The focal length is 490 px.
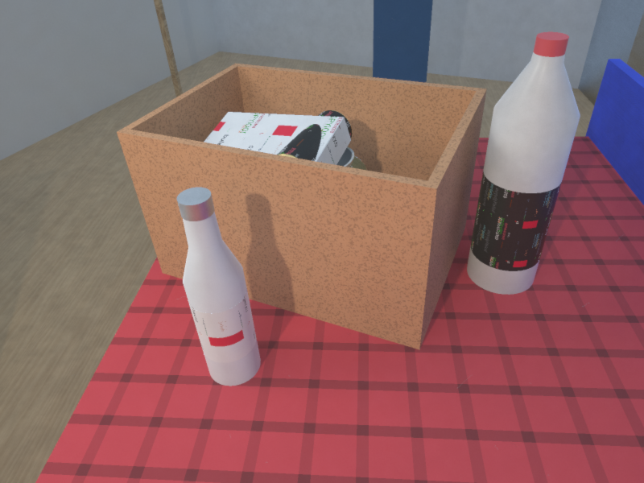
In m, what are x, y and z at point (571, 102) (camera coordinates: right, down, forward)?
(0.257, -0.143, 0.507)

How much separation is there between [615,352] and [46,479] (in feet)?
2.02

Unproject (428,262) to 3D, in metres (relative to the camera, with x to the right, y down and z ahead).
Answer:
(0.108, 0.021, 0.497)

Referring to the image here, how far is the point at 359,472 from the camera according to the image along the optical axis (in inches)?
18.33

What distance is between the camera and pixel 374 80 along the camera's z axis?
2.217ft

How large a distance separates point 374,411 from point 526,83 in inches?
14.76

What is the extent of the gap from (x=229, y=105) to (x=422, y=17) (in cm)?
137.7

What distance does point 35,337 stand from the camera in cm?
164.6

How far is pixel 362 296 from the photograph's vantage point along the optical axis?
1.859 feet

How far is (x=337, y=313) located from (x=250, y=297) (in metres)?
0.13

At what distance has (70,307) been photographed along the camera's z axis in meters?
1.75

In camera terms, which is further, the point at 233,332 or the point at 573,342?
the point at 573,342

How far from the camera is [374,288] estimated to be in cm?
55.1

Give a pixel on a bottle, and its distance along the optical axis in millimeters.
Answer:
[523, 171], 537 millimeters

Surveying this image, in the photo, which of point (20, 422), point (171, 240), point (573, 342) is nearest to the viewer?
point (573, 342)

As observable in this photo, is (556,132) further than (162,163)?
No

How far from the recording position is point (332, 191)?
1.628 ft

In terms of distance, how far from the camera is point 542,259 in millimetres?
695
